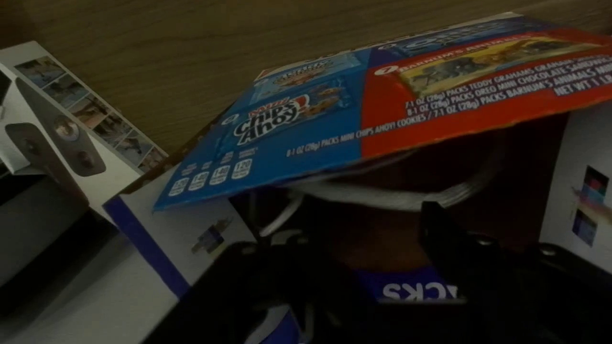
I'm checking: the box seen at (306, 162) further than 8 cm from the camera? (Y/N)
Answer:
Y
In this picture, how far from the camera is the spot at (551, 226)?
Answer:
Approximately 22.2 cm.
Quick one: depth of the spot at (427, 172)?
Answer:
Approximately 36.2 cm.
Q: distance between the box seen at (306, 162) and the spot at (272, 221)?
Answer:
Best guess: 13.0 cm.
